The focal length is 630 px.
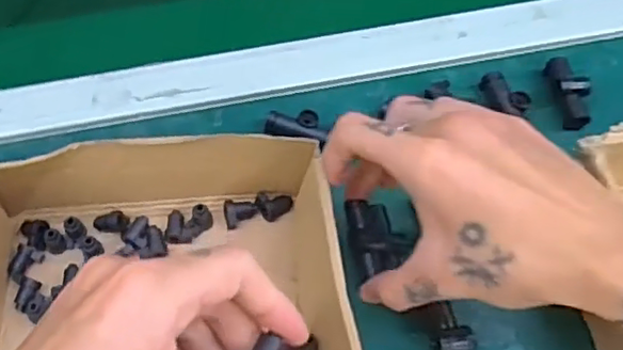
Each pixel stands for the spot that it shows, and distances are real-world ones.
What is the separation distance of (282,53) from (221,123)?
75mm

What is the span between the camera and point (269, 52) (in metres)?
0.470

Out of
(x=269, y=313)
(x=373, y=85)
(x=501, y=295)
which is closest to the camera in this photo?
(x=269, y=313)

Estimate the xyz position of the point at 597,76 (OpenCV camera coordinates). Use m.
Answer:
(0.190, -0.071, 0.486)

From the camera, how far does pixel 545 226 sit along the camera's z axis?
0.288 m

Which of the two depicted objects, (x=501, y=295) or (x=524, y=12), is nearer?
(x=501, y=295)

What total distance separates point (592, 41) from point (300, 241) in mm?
273

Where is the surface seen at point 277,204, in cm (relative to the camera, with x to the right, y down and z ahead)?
(-2.3, 1.7, 40.0)

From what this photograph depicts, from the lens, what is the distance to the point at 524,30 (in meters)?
0.504

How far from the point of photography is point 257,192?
15.78 inches

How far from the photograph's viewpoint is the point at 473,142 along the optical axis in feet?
0.976

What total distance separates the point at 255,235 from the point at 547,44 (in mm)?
264

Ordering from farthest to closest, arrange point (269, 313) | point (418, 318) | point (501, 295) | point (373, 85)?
point (373, 85) → point (418, 318) → point (501, 295) → point (269, 313)

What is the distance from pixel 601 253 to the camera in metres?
0.285

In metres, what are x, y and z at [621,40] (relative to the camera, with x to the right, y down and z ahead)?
(0.216, -0.101, 0.511)

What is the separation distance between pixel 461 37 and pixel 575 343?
216 mm

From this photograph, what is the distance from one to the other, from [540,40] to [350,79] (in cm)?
14.4

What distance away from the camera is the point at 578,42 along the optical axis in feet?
1.647

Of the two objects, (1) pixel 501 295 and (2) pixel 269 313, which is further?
(1) pixel 501 295

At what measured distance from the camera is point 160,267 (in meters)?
0.199

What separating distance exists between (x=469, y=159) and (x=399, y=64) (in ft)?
0.641

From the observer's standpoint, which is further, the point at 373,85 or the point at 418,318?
the point at 373,85

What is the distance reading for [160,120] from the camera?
0.429 m
